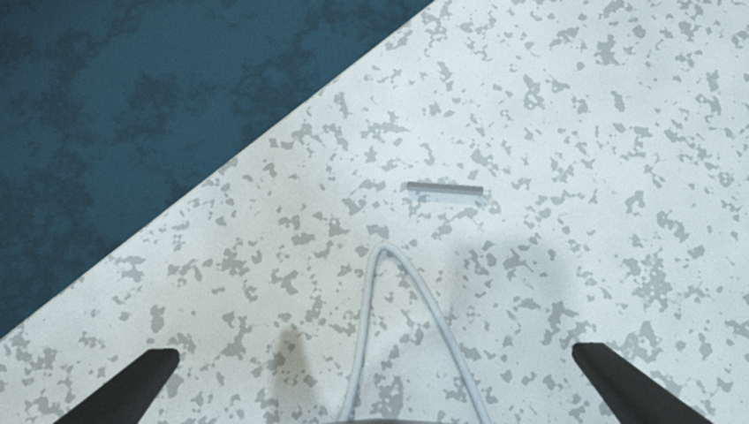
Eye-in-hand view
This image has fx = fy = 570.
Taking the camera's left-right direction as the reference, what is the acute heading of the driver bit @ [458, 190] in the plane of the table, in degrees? 5
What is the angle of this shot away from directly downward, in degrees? 16
